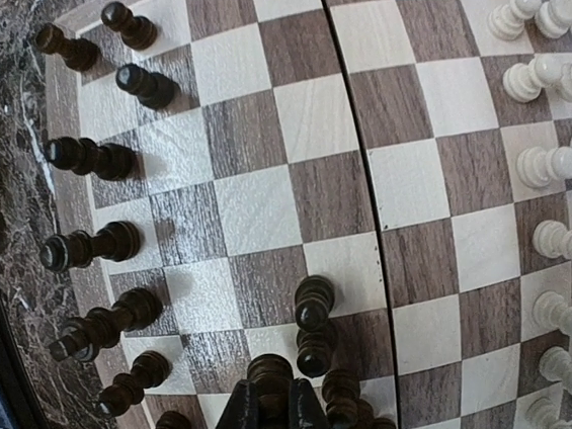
Please estimate how far point 313,168 lies from point 111,127. (in centimetres) Answer: 9.1
From where this photo was taken, how far away is point 559,145 in centimetres? Answer: 11.6
dist point 73,271 to point 35,396 in centimetres? Answer: 13.9
Work out how far point 111,127 is from the camera's viewpoint. (in centimetres) Answer: 13.9
